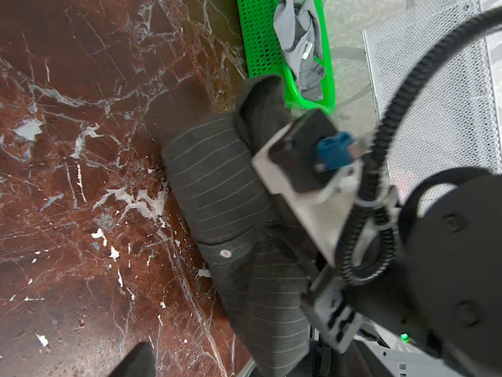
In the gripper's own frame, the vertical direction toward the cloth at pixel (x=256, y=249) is down.
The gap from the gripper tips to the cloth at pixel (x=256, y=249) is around 207 mm.
